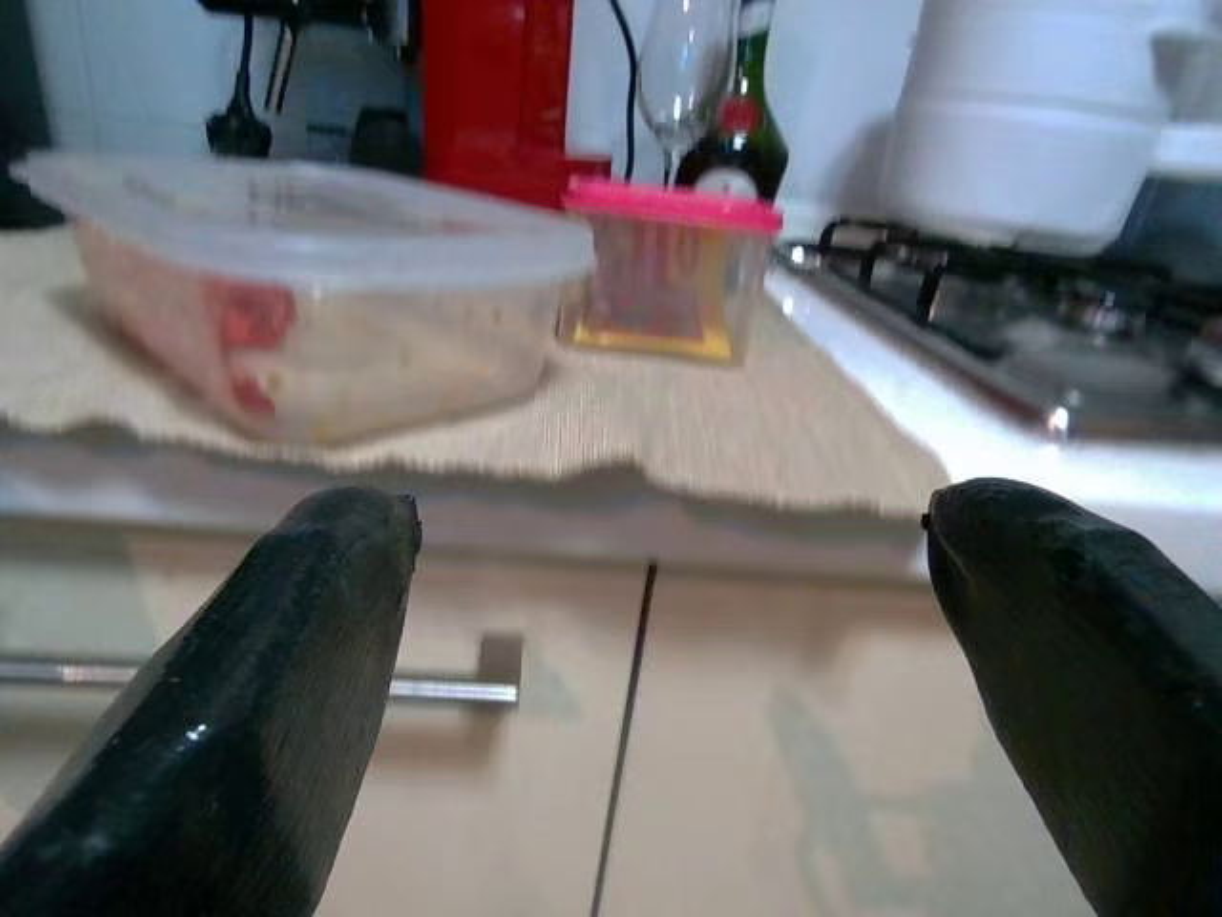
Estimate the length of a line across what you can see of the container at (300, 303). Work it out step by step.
True size: about 16.6 cm
Opposite edges: (94, 290), (557, 320)
Apparent size = sqrt((557 - 94)^2 + (320 - 290)^2) = 464 px
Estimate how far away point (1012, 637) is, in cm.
8.1
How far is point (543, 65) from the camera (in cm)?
55.0
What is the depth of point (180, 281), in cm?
21.2
